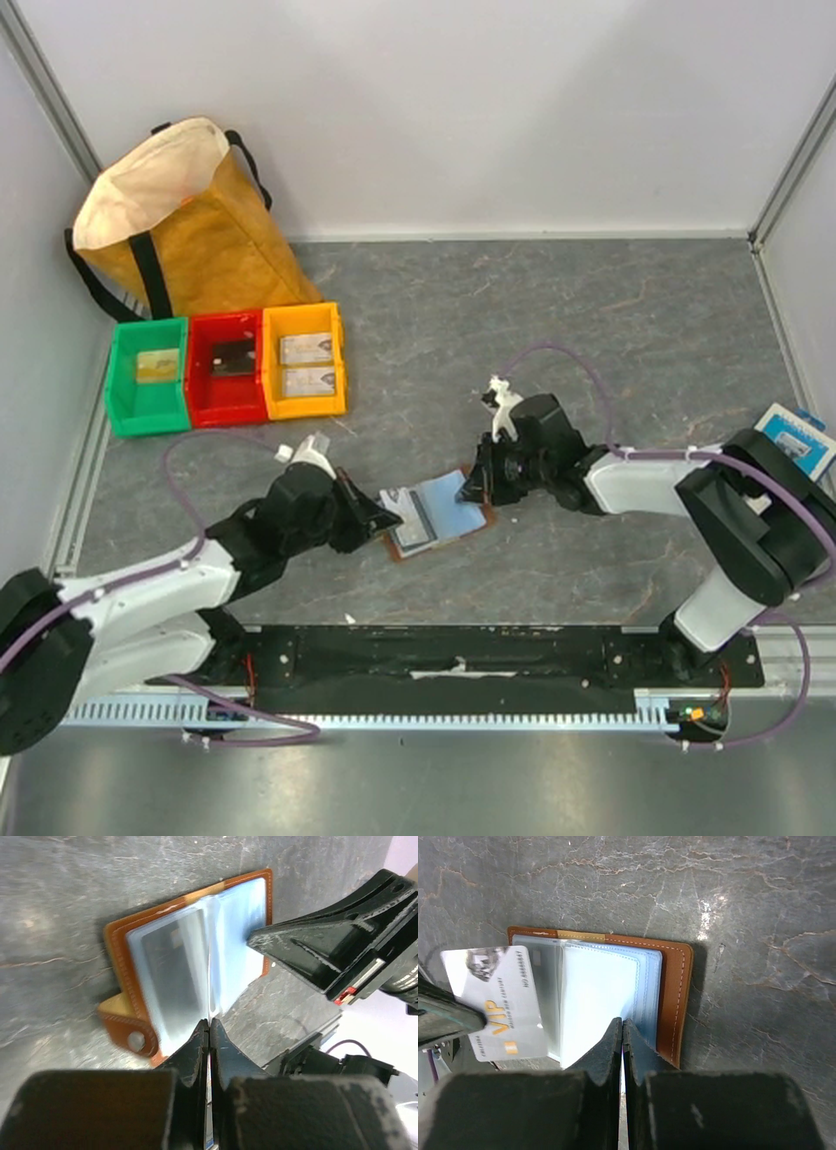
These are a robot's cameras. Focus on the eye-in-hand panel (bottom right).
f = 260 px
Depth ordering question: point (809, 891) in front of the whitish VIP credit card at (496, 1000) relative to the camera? yep
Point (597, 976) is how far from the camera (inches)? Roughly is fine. 6
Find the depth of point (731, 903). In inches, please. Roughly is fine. 4
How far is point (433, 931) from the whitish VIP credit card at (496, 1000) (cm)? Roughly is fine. 24
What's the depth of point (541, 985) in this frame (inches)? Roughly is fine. 8
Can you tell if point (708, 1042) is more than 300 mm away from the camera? nope
